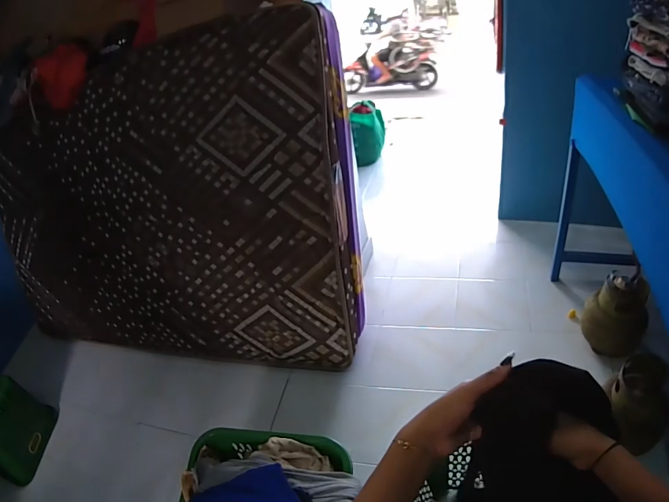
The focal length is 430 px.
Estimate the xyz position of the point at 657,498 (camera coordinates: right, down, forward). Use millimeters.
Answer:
(297, 232, 262)

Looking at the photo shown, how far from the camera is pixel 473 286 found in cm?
168.6

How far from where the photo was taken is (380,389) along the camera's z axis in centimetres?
137.9

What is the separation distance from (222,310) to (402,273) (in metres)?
0.805

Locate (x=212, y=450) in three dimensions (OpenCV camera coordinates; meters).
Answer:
(-0.343, 0.502, 0.997)

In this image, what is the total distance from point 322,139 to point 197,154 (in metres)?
0.418

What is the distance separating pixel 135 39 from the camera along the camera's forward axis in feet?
3.835

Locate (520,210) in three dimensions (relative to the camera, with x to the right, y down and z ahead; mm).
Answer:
(872, -207, 1884)

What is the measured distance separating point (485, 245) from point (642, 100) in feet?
4.076

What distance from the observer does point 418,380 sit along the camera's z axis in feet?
4.489

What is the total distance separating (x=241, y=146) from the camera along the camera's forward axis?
1203mm

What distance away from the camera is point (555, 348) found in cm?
132.9

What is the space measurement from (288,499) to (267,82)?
3.324ft

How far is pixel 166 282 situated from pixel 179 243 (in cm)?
18.6

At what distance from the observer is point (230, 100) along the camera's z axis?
1168 mm

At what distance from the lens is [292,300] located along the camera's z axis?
4.420 ft

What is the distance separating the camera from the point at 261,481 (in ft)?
2.708
